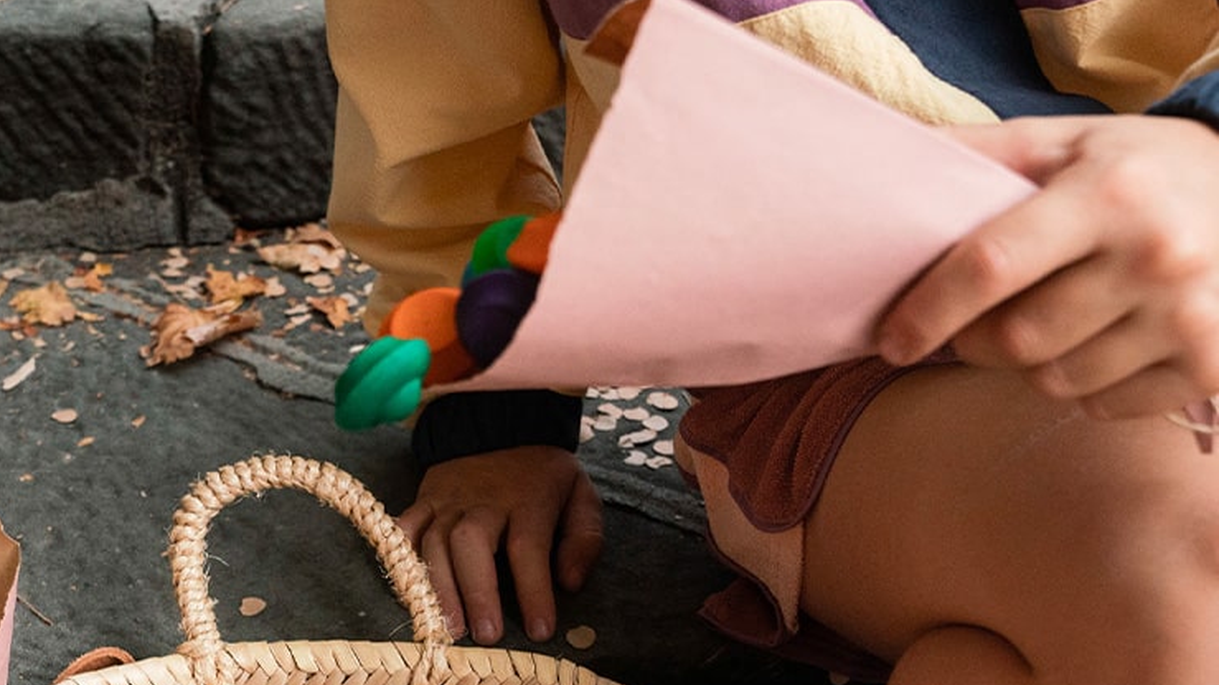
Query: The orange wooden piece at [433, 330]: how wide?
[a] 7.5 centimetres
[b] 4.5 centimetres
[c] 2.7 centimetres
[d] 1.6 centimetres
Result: c
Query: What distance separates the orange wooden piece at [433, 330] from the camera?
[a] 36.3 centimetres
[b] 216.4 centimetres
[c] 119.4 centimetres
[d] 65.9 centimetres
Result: d
